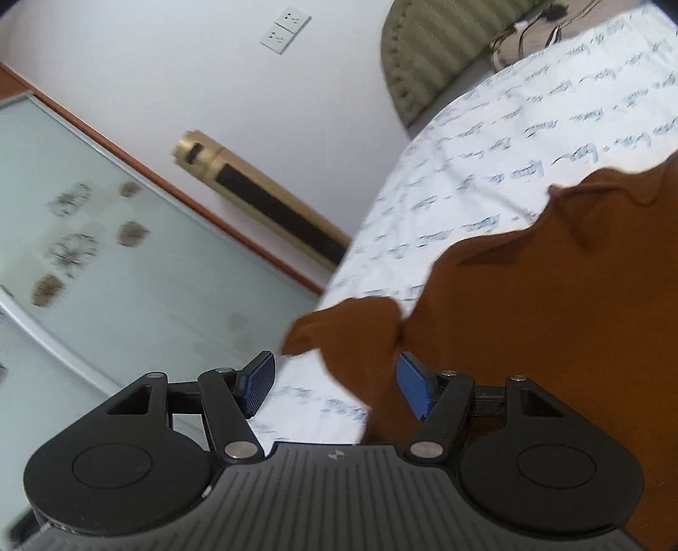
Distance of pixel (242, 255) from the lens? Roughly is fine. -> 1202 millimetres
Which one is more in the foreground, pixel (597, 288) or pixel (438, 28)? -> pixel (597, 288)
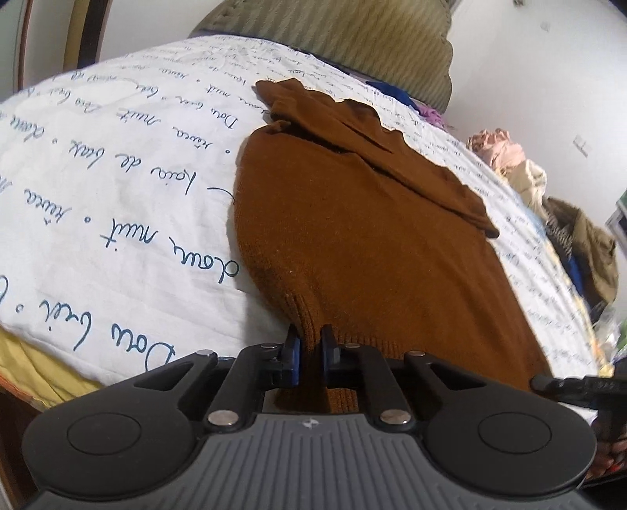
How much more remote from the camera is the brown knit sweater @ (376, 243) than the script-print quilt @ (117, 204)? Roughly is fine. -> 92 millimetres
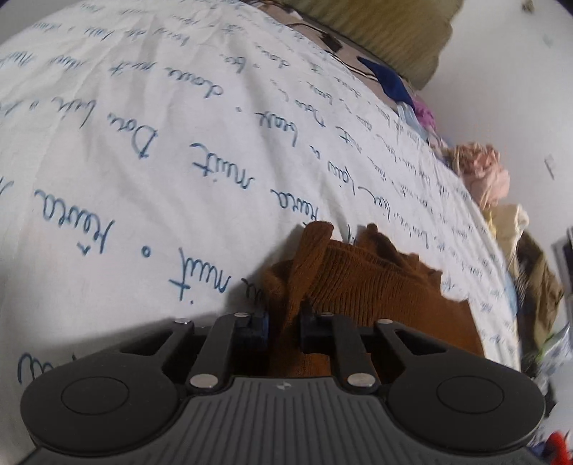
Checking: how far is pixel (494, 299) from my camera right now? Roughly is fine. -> 470 millimetres
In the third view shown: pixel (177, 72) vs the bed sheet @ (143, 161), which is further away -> pixel (177, 72)
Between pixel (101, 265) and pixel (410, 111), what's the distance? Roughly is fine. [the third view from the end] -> 1056 millimetres
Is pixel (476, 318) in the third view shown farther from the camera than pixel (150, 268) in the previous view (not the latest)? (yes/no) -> yes
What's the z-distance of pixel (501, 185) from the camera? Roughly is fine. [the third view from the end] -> 285 millimetres
